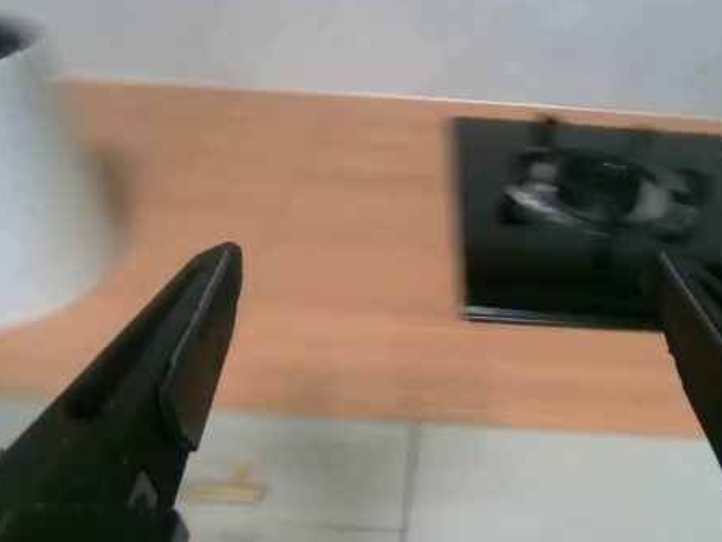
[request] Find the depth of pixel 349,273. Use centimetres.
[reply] About 49.7 centimetres
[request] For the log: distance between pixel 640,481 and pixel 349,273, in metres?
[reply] About 0.288 metres
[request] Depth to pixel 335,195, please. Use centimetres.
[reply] About 59.7 centimetres
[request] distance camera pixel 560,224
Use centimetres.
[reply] About 55.3 centimetres
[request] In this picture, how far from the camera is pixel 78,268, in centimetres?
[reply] About 46.7 centimetres
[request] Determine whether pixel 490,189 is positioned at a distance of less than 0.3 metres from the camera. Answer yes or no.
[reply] No
